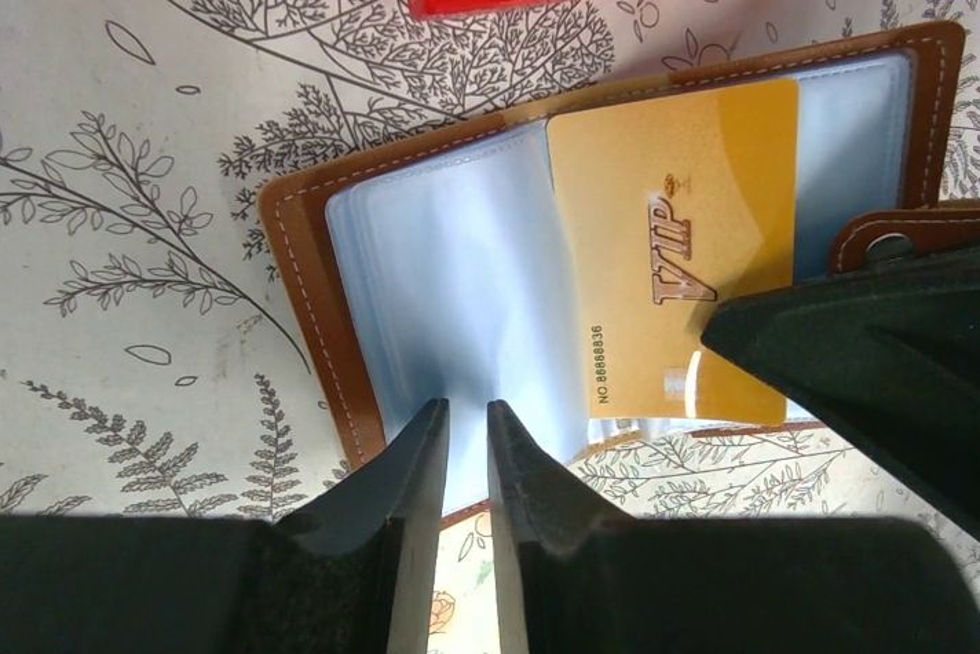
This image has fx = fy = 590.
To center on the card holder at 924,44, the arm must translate right.
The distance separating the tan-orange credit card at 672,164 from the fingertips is 77 mm.
